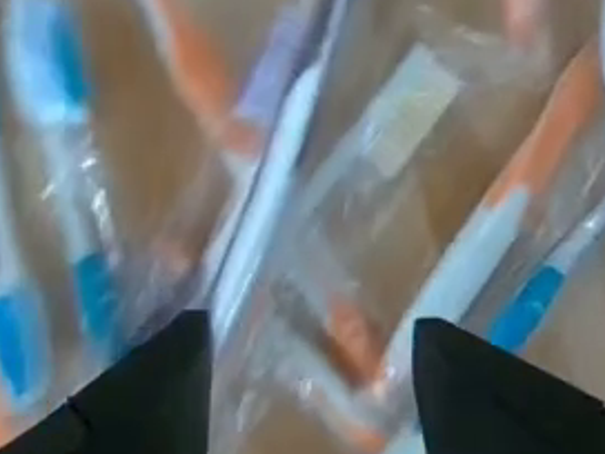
[request] Which lies at a shorter distance from the camera: the surface at (x=192, y=339) or the surface at (x=361, y=265)?
[reply] The surface at (x=192, y=339)
[request] For this photo, is the surface at (x=334, y=114) or the surface at (x=47, y=419) closer to the camera?
[reply] The surface at (x=47, y=419)
[request] Compared with the surface at (x=163, y=399), is the surface at (x=408, y=183) closer to the camera?
[reply] Nope
